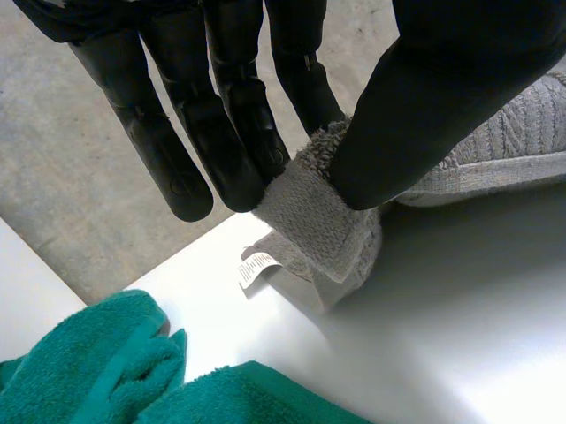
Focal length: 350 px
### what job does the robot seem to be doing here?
handling or folding towels

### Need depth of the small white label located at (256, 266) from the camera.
14.7 in

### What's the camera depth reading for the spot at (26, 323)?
17.3 in

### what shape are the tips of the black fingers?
the fingertips are rounded.

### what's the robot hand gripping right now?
a corner of a grey towel

